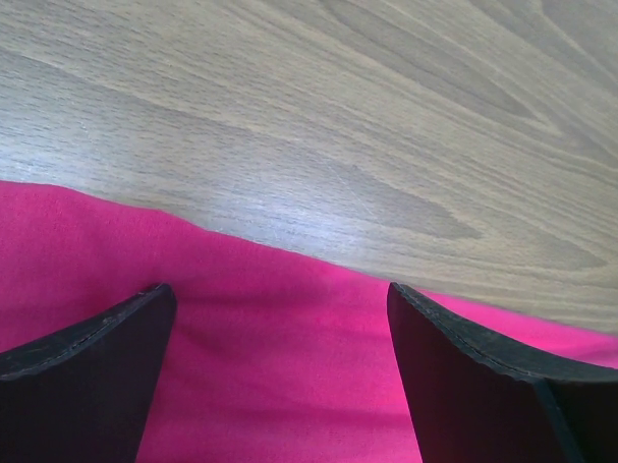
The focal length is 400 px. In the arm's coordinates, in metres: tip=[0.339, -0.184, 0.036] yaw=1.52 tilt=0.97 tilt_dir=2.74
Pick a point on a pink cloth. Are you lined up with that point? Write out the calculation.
Pink cloth: at (279, 392)
Where the gripper would land if it went straight down: (262, 289)
Offset right in the image ~ 0.009 m
Offset up in the image ~ -0.046 m
Image right, in the arm's axes = (cos(yaw), sin(yaw)) = (cos(1.52), sin(1.52)) = (0.051, 0.999)
Image up, in the arm's axes = (-sin(yaw), cos(yaw)) = (-0.999, 0.051)
Move = offset right * image right + offset up * image up = 0.009 * (0.051, 0.999) + (-0.046) * (-0.999, 0.051) = (0.046, 0.007) m
Goal = tip + move = (0.339, -0.184) + (0.046, 0.007) = (0.385, -0.177) m
Length of the move = sqrt(0.046**2 + 0.007**2) = 0.047 m
Lined up (within 0.02 m)? 0.047 >= 0.02, so no
